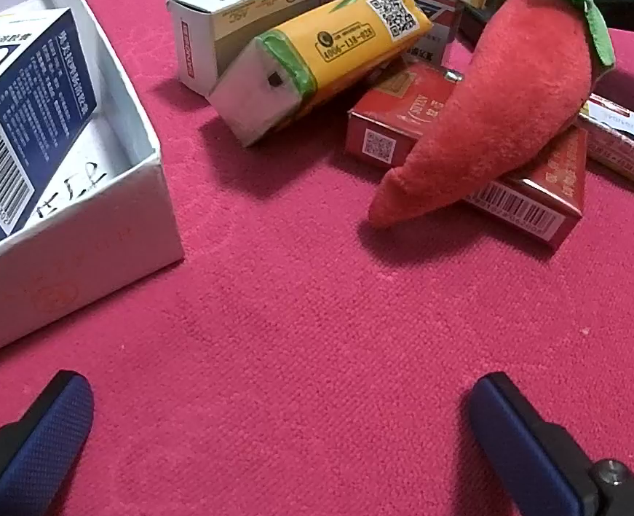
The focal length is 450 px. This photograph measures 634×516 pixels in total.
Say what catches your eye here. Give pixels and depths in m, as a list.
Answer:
- plush chili (490, 104): 0.111 m
- white tray (112, 221): 0.101 m

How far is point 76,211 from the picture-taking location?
3.57 inches

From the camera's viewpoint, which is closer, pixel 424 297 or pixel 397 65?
pixel 424 297

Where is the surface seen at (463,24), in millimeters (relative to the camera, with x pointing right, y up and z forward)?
(86, 132, 222)

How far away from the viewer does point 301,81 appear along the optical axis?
119 mm

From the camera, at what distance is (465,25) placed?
0.221 m

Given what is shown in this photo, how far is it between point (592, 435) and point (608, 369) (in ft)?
0.078

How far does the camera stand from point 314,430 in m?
0.108

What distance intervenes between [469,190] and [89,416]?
122mm

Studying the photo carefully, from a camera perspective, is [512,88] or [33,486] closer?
[33,486]

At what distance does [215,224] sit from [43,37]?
0.091m

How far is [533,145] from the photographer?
0.117 m

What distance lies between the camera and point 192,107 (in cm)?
17.6

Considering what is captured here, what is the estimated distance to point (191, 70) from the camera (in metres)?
0.174

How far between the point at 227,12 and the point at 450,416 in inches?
6.14

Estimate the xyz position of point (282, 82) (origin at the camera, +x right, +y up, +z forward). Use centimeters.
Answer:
(-1.0, 5.0, 12.2)

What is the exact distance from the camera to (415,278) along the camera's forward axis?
135mm

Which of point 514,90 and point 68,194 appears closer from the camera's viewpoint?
point 514,90
